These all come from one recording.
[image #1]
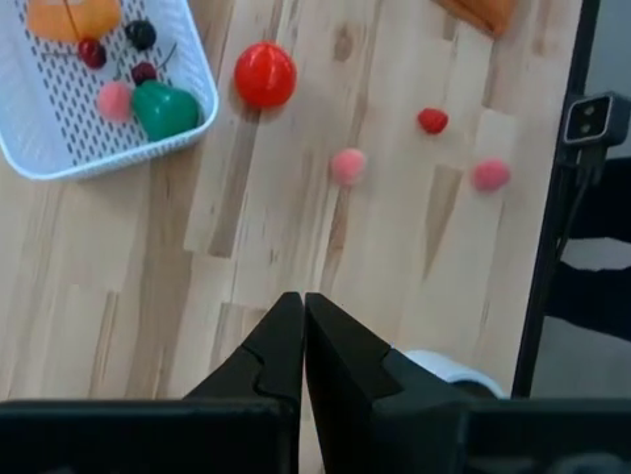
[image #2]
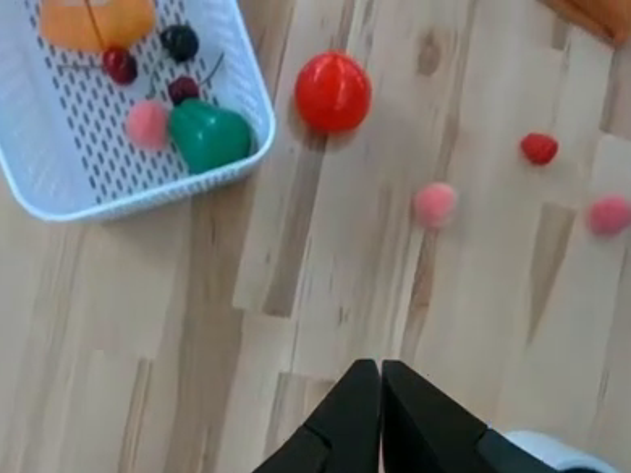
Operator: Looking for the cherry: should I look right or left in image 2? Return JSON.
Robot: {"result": "left"}
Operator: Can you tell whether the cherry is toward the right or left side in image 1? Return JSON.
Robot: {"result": "left"}
